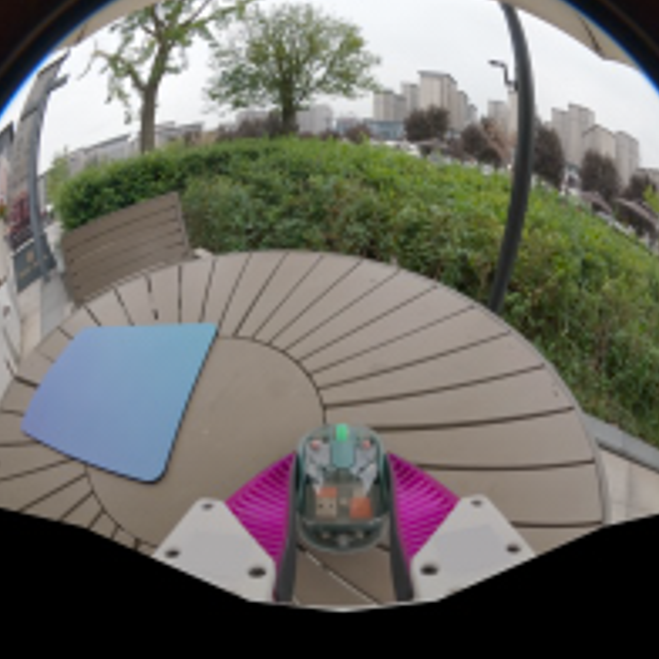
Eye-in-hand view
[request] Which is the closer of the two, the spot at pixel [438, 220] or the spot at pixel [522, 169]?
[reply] spot at pixel [522, 169]
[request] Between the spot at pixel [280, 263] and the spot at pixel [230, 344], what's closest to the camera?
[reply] spot at pixel [230, 344]
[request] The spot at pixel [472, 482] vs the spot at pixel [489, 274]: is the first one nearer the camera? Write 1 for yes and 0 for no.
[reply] 1
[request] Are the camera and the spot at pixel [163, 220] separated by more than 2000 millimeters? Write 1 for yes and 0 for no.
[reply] 0
